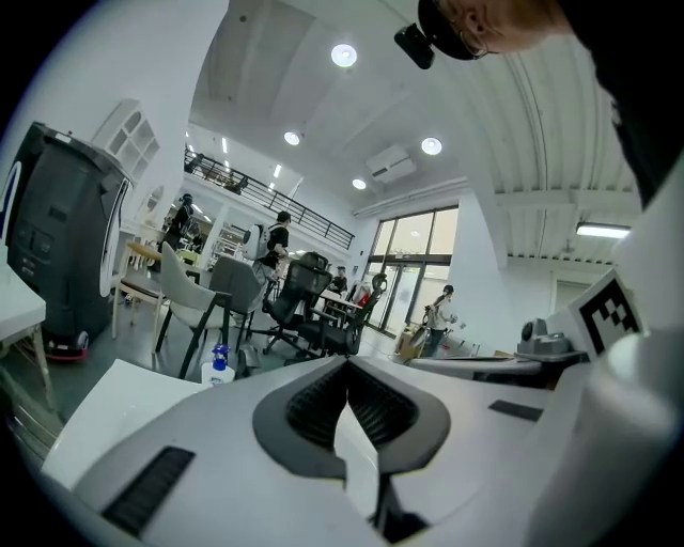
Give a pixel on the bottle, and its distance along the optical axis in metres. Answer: (217,363), 0.27 m
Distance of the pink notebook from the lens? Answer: There isn't a pink notebook in this view.
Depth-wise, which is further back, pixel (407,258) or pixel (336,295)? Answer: Pixel (407,258) is the farther one.
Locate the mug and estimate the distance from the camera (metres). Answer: I'd need a view that shows the mug, and this one doesn't.
